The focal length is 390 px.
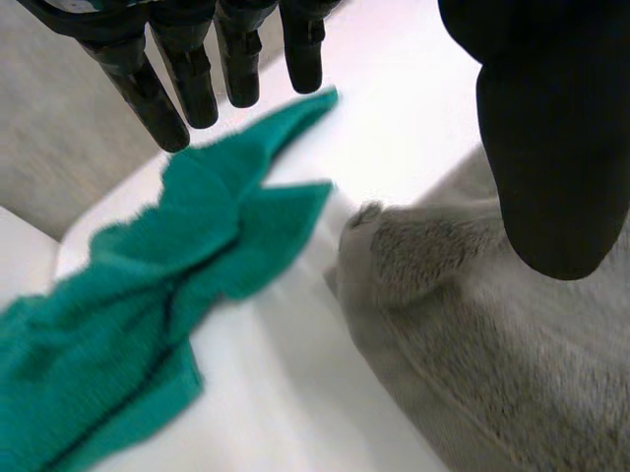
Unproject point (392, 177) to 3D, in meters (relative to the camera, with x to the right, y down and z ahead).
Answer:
(0.055, -0.044, 0.277)

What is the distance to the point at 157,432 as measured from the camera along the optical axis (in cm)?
23.0

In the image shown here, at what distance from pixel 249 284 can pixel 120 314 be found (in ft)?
0.263

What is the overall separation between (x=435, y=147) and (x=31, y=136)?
489 mm

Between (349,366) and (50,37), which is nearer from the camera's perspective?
(349,366)

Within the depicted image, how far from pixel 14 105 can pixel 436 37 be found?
0.481 m

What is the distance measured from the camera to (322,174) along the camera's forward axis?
12.03 inches

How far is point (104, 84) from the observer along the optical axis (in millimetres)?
482

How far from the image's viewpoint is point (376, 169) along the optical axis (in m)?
0.287

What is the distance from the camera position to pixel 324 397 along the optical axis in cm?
20.8

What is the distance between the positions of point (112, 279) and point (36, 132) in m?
0.371

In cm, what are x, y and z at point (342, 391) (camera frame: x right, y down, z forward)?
(1.4, 8.2, 20.7)

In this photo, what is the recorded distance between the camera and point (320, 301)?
0.241 meters

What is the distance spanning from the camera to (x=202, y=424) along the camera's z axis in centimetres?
22.3

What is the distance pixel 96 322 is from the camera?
0.762 ft

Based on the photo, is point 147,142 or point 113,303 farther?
point 147,142

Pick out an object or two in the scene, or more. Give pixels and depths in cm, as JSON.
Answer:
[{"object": "green cloth", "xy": [149, 324], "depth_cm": 24.4}]

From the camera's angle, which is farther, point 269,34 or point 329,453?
point 269,34
